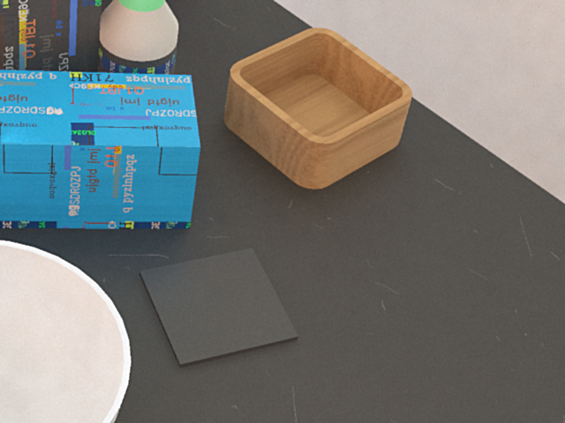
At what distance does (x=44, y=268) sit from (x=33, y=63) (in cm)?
17.5

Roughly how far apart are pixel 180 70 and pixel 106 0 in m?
0.10

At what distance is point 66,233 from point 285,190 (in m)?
0.15

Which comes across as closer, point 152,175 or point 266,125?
point 152,175

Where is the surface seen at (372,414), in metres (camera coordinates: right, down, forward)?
(0.051, 0.115, 0.695)

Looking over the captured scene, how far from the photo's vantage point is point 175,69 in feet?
2.92

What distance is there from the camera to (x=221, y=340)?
0.71 meters

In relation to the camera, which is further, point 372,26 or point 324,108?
point 372,26

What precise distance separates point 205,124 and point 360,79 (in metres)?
0.12

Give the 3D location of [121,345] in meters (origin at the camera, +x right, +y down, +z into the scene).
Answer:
(-0.083, 0.069, 0.633)

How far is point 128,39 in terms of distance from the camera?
777 millimetres

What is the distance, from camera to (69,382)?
66.4 cm

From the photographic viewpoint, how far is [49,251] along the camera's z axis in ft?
2.45

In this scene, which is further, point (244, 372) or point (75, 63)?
point (75, 63)

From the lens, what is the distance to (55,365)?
672mm

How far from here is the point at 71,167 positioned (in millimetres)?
726

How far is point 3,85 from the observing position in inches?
29.14

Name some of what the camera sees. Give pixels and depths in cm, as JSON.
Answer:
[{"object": "tile", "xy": [217, 307], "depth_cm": 73.0}]
